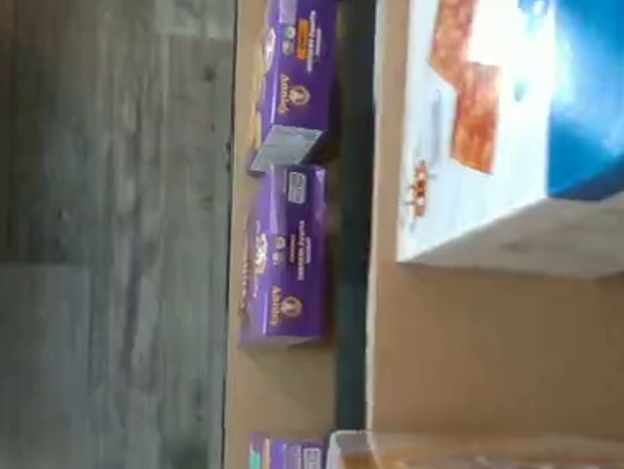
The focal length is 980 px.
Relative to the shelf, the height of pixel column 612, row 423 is 0 mm.
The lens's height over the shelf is 333 mm.
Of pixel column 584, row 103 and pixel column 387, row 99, pixel column 387, row 99 is lower.
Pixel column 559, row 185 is 139 mm above the shelf.
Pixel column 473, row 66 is 81 mm above the shelf.
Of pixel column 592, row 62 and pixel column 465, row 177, pixel column 465, row 177 is lower.
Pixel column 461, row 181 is 71 mm above the shelf.
